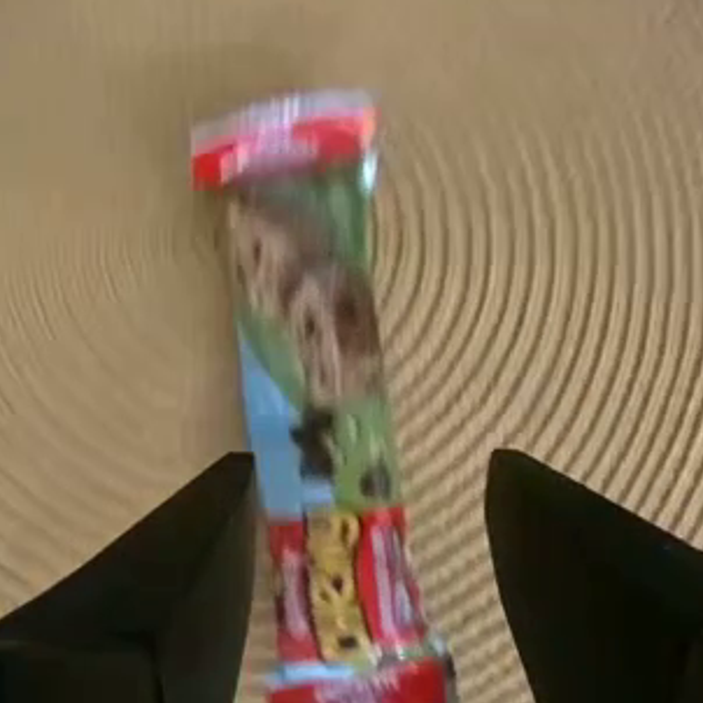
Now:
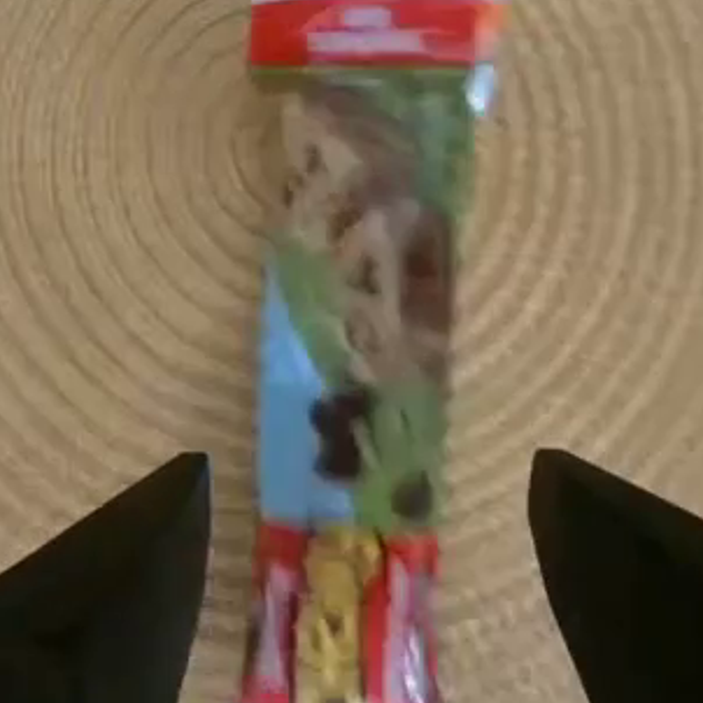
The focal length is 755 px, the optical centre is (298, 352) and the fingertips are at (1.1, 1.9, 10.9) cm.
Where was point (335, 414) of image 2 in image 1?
[308, 431]
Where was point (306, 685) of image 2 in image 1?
[325, 635]
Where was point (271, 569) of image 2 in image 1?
[283, 552]
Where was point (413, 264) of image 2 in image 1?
[342, 310]
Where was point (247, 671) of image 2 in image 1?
[280, 632]
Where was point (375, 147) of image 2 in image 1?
[301, 230]
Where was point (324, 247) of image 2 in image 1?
[277, 313]
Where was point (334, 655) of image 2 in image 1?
[342, 608]
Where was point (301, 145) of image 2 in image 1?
[247, 240]
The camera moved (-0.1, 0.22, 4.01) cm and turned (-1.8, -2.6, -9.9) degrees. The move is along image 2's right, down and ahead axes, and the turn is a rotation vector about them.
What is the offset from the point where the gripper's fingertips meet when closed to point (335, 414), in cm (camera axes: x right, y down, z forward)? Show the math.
Same point in image 1: (308, 431)
Lens distortion: small, but the parallax is too slight for a reliable depth
Depth by eye ≈ 12.1 cm
Right of the camera = (x - centre x) · depth / focal length = (335 - 298) · 12.1 / 755 = 0.6 cm
Down from the camera = (y - centre y) · depth / focal length = (414 - 352) · 12.1 / 755 = 1.0 cm
Offset = (right, down, depth) - fingertips = (0.6, 1.0, 12.1) - (1.1, 1.9, 10.9) = (-0.5, -0.9, 1.2) cm
Is that point where the fingertips would close? maybe
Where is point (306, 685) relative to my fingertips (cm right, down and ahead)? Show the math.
Same point in image 1: (325, 635)
Lens distortion: small
Corrected for the turn = (325, 635) rotated by (1.8, 2.6, 9.9) degrees = (312, 612)
Parallax in y = 612 - 685 = -73 px
Pixels from centre = 612 - 352 = 260 px
Depth = (focal length · move down - pixels from centre · move ahead) / parallax = (755 · 0.22 - 260 · 4.01) / (-73) = (166.1 - 1042.6) / (-73) = -876.5 / (-73) = 12.0 cm
Right of the camera = (x - centre x) · depth / focal length = (306 - 298) · 12.0 / 755 = 0.1 cm
Down from the camera = (y - centre y) · depth / focal length = (685 - 352) · 12.0 / 755 = 5.3 cm
Offset = (right, down, depth) - fingertips = (0.1, 5.3, 12.0) - (1.1, 1.9, 10.9) = (-1.0, 3.4, 1.1) cm
Is that point where the fingertips would close? no
